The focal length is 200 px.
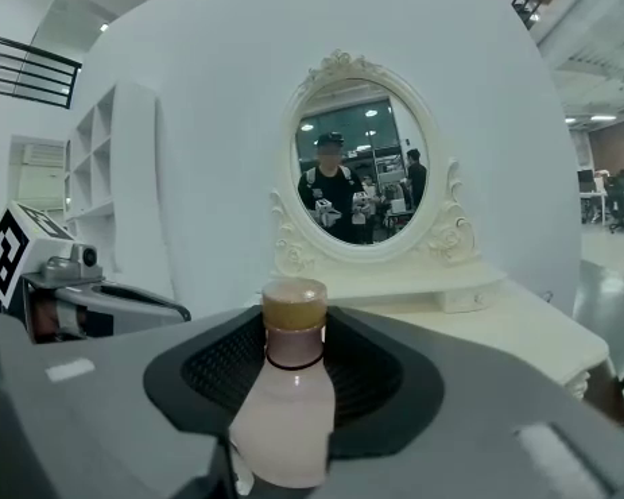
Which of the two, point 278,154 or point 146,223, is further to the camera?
point 146,223

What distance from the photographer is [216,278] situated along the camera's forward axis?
2.863ft

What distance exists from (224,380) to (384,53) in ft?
2.727

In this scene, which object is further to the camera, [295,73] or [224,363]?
[295,73]

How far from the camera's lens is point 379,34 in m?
0.439

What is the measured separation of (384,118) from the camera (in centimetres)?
55.4

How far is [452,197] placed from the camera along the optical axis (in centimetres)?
53.2

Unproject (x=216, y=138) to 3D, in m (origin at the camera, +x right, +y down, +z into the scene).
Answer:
(-0.405, -0.456, 0.717)

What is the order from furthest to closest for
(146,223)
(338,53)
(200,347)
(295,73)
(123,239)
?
1. (146,223)
2. (123,239)
3. (295,73)
4. (338,53)
5. (200,347)

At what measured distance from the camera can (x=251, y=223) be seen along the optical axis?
2.461 feet

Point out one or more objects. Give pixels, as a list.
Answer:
- bottle (283,407)
- oval mirror (360,177)

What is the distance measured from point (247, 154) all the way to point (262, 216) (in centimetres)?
24.5

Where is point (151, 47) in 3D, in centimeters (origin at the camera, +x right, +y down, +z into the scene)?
(-109.2, -129.9, 71.0)

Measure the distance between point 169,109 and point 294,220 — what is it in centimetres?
92.9

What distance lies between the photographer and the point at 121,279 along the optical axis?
2.294 feet

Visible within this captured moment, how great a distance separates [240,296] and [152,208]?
2.069 ft

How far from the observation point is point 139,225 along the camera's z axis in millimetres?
782

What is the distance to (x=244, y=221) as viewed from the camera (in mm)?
760
